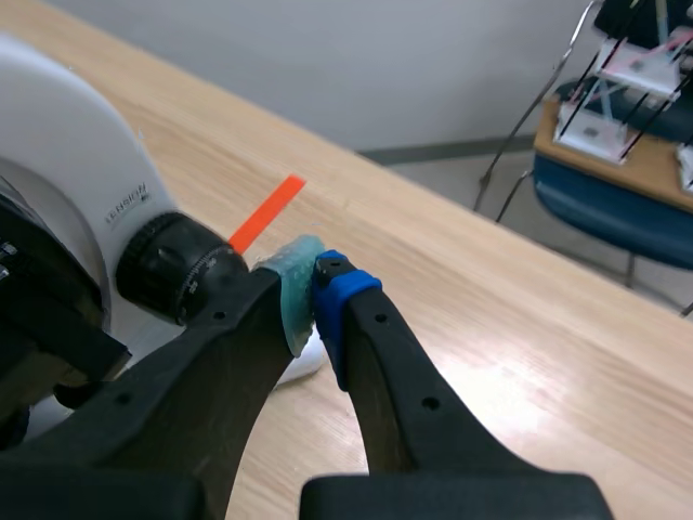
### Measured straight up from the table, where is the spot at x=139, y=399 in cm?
It's 26.5 cm up.

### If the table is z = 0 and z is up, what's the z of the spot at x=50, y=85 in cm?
Its height is 23.2 cm.

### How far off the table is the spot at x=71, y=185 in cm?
Its height is 19.4 cm.

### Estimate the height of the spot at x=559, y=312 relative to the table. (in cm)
Its height is 0.0 cm.

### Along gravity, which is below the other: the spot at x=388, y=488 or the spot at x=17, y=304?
It's the spot at x=17, y=304.

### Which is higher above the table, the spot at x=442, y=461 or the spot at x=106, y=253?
The spot at x=442, y=461 is higher.

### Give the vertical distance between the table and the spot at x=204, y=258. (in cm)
Its height is 14.0 cm.

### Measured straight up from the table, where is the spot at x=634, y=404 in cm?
It's 0.0 cm up.

